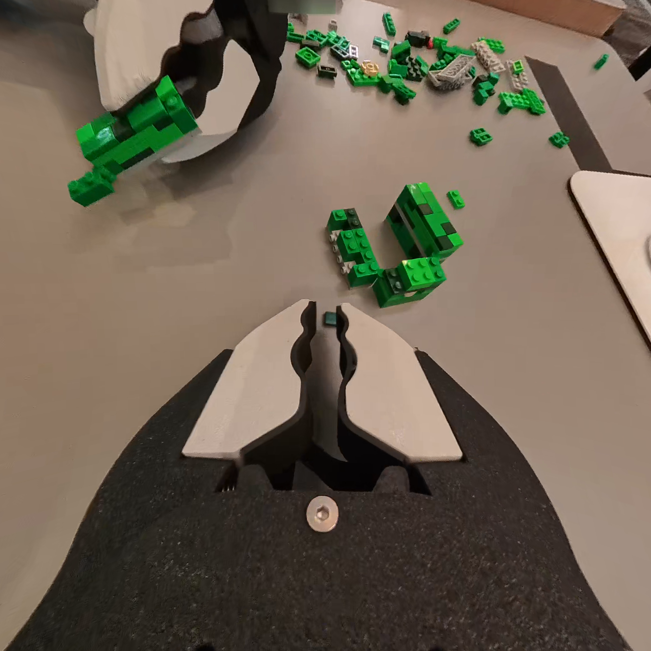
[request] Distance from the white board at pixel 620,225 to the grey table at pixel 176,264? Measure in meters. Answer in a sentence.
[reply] The grey table at pixel 176,264 and the white board at pixel 620,225 are 0.366 m apart.
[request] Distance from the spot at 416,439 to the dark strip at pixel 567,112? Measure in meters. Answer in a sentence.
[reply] The dark strip at pixel 567,112 and the spot at 416,439 are 0.436 m apart.
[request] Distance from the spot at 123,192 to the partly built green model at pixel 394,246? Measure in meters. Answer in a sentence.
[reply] The partly built green model at pixel 394,246 and the spot at 123,192 are 0.172 m apart.
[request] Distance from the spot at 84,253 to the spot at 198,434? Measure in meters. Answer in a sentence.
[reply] The spot at 198,434 and the spot at 84,253 are 0.141 m apart.
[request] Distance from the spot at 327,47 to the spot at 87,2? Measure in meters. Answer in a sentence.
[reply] The spot at 87,2 and the spot at 327,47 are 0.188 m apart.
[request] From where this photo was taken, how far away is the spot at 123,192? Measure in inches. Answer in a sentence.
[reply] The spot at 123,192 is at a depth of 6.4 in.
